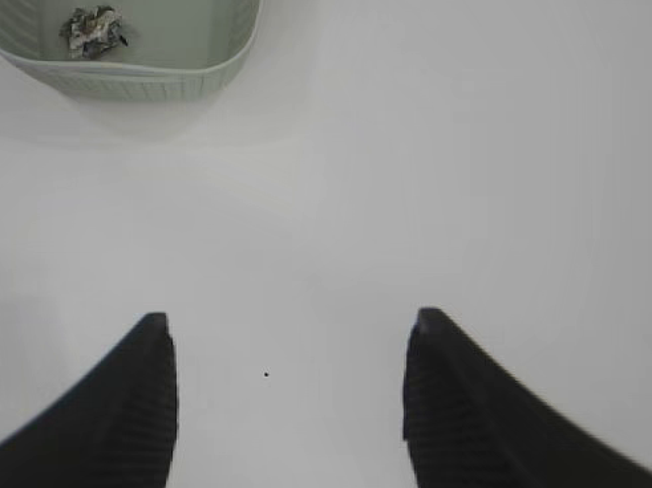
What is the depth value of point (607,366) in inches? 17.9
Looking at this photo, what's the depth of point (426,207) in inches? 17.5
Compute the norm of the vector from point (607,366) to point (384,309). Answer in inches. 6.1
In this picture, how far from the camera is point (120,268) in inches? 16.1
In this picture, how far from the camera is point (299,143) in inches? 17.0
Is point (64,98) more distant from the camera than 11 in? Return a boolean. True
